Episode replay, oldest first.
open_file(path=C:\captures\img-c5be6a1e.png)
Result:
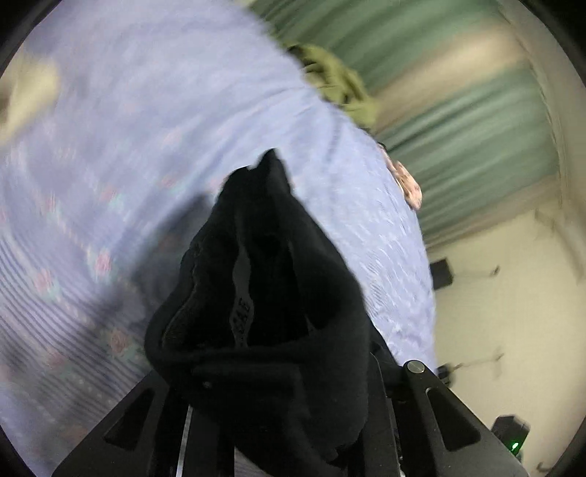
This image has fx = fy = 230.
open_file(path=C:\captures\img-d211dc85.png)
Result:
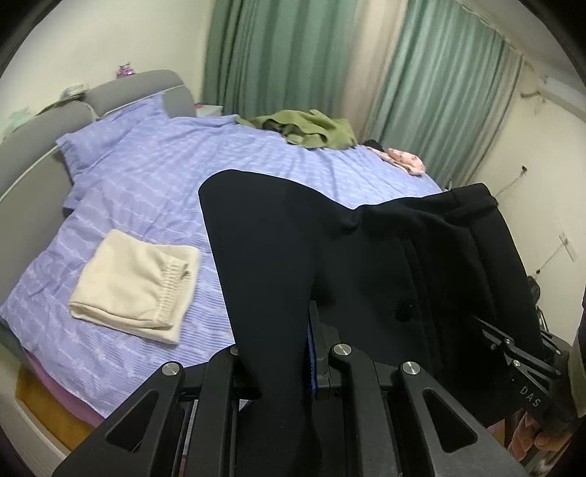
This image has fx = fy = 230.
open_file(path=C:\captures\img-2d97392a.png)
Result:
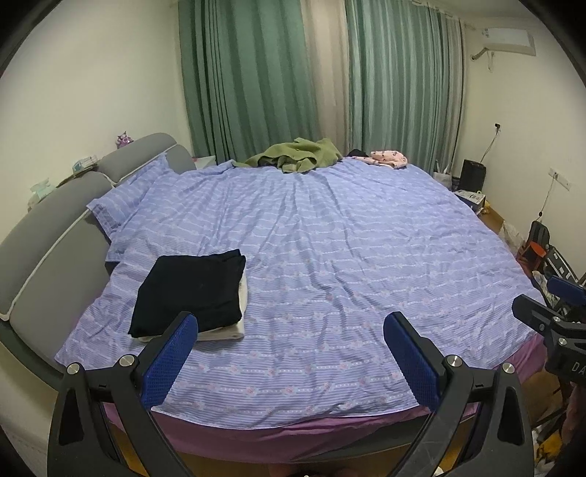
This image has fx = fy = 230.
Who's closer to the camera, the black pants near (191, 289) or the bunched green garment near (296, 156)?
the black pants
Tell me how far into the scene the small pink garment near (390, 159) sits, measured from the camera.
60.1 inches
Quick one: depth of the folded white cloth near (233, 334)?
20.2 inches
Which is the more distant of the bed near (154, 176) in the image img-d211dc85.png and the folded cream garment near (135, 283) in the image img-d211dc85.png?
the bed
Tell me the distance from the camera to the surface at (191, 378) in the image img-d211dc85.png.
2.7 inches
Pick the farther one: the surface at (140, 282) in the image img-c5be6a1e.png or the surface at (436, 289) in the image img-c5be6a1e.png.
the surface at (436, 289) in the image img-c5be6a1e.png
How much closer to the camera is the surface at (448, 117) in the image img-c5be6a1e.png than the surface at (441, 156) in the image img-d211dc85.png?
25.7 inches
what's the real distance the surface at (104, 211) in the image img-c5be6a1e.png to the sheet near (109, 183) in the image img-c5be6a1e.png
1.1 inches
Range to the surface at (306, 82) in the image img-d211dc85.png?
68.4 inches
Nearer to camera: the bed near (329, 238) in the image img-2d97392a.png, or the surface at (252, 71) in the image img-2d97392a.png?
the bed near (329, 238) in the image img-2d97392a.png
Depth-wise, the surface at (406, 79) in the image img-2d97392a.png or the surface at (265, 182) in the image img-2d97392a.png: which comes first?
the surface at (265, 182) in the image img-2d97392a.png
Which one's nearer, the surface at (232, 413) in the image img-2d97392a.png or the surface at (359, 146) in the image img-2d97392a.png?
the surface at (232, 413) in the image img-2d97392a.png
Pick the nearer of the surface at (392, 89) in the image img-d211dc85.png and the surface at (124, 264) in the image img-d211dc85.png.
the surface at (124, 264) in the image img-d211dc85.png
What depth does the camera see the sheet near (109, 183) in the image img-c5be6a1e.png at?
5.9 inches
